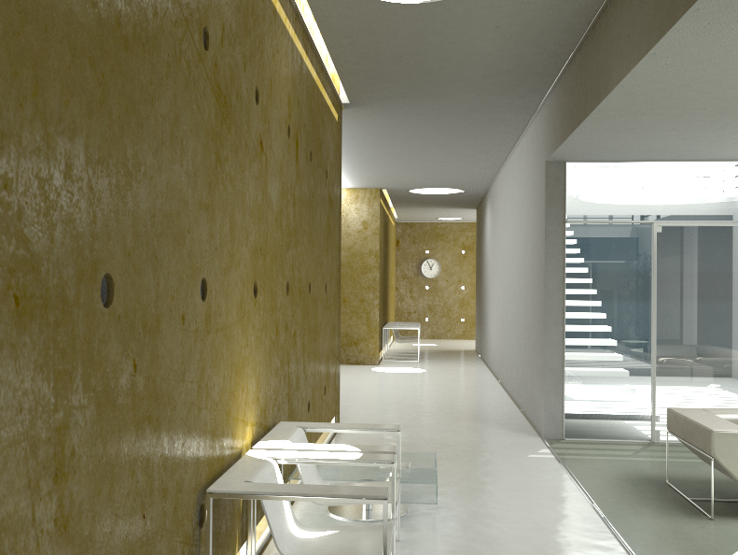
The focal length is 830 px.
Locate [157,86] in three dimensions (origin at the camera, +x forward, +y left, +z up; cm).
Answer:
(269, 69, 62)

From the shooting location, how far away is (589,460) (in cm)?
714

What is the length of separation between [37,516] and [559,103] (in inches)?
249

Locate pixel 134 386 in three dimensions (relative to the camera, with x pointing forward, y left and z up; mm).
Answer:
(2496, 714, -331)

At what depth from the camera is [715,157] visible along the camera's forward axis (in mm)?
7881

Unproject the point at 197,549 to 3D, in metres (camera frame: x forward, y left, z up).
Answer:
(3.20, 0.67, -1.06)

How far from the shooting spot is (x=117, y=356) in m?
2.35

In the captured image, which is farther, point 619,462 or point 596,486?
point 619,462

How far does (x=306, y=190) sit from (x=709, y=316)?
4.29m

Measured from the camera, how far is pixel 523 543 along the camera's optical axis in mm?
4786

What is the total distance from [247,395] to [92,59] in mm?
2259

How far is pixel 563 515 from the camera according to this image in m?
5.39

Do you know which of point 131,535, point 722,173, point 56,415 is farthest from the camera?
point 722,173

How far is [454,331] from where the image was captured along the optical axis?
2320 cm

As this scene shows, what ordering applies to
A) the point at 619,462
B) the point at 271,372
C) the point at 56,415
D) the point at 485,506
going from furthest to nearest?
the point at 619,462, the point at 485,506, the point at 271,372, the point at 56,415

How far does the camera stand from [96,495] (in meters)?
2.21

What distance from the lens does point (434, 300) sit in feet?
76.3

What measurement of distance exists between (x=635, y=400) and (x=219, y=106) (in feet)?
19.3

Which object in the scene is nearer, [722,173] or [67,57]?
[67,57]

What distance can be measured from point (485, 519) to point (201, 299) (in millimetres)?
2818

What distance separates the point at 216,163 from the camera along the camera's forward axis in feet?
11.4

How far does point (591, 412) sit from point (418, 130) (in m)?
3.79

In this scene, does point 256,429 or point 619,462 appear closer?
point 256,429
